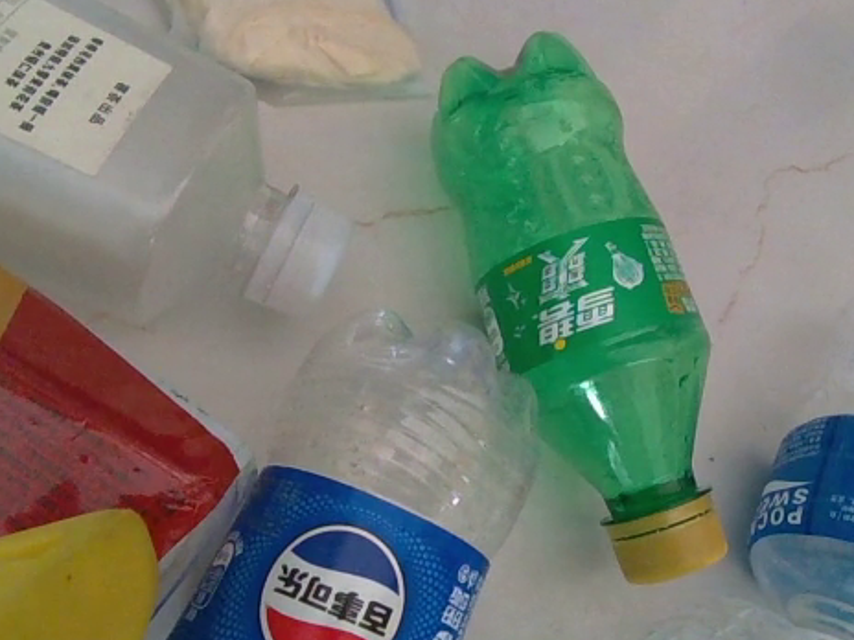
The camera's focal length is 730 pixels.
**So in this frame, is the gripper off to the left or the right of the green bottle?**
left

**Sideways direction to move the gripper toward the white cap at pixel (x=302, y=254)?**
left

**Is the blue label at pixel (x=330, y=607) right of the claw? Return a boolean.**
false

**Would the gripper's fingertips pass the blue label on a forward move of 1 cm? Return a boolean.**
false

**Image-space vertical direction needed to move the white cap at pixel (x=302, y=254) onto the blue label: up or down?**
down

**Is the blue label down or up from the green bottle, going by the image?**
down

